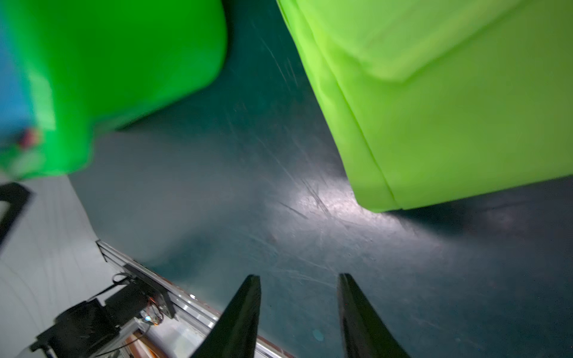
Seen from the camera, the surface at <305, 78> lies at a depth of 116 millimeters.
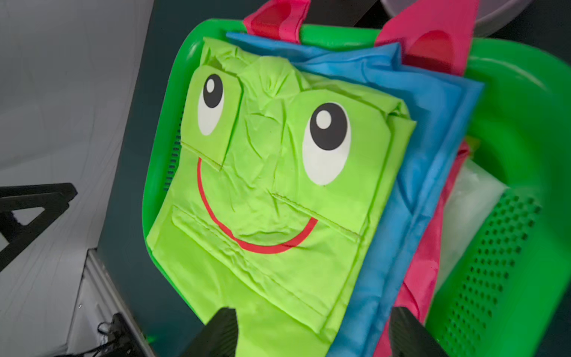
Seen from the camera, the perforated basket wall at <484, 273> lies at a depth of 169 millimeters.
